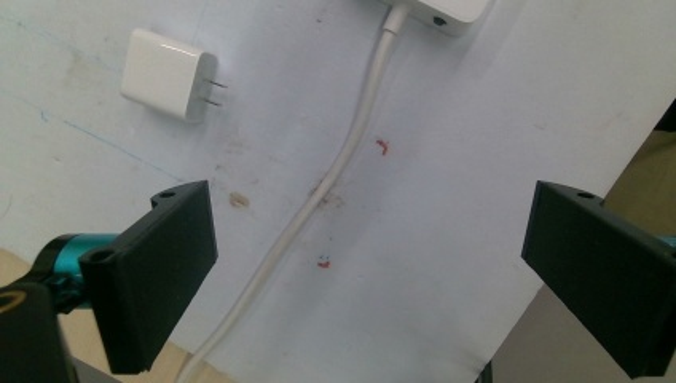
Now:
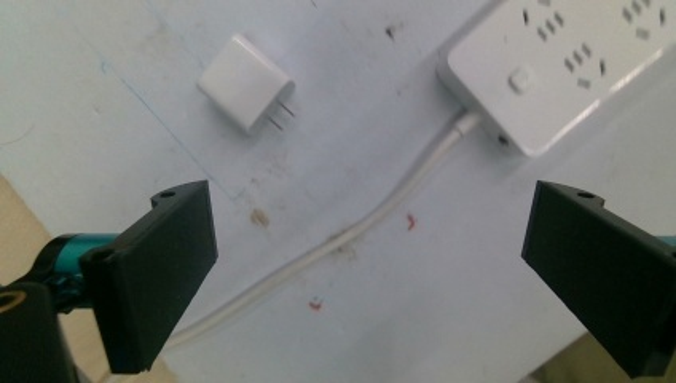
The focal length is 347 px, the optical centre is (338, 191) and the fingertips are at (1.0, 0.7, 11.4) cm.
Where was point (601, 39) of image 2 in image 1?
out of view
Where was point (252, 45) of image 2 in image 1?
[156, 34]
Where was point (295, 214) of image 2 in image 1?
[270, 183]
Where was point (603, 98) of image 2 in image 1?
out of view
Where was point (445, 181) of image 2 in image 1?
[400, 90]
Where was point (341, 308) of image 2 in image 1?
[350, 257]
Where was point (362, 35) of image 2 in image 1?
out of view
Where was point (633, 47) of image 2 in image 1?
out of view
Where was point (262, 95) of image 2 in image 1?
[184, 79]
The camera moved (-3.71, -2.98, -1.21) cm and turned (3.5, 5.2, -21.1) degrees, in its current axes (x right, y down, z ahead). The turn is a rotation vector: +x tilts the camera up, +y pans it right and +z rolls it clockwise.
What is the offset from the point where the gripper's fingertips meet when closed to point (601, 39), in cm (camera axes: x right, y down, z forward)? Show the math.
In image 1: out of view, so can't triangulate
Estimated depth ≈ 20.6 cm
Right of the camera ≈ 15.8 cm
Down from the camera ≈ -9.2 cm
Offset = (right, down, depth) - fingertips = (15.8, -9.2, 20.6) - (1.0, 0.7, 11.4) = (14.8, -9.9, 9.2) cm
Between the fingers? no
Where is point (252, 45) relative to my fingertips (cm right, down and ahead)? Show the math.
In image 1: (156, 34)
Lens distortion: small
Corrected for the turn = (156, 34) rotated by (-3.5, -5.2, 21.1) degrees = (189, -9)
Disparity in x = 189 - 252 = -63 px
Pixels from centre = 189 - 338 = -149 px
Depth = (focal length · move right - pixels from centre · move ahead) / disparity = (347 · (-3.71) - (-149) · (-1.21)) / (-63) = (-1287.37 - 180.29) / (-63) = -1467.66 / (-63) = 23.3 cm
Right of the camera = (x - centre x) · depth / focal length = (252 - 338) · 23.3 / 347 = -5.8 cm
Down from the camera = (y - centre y) · depth / focal length = (45 - 191) · 23.3 / 347 = -9.8 cm
Offset = (right, down, depth) - fingertips = (-5.8, -9.8, 23.3) - (1.0, 0.7, 11.4) = (-6.8, -10.5, 11.9) cm
Between the fingers? no
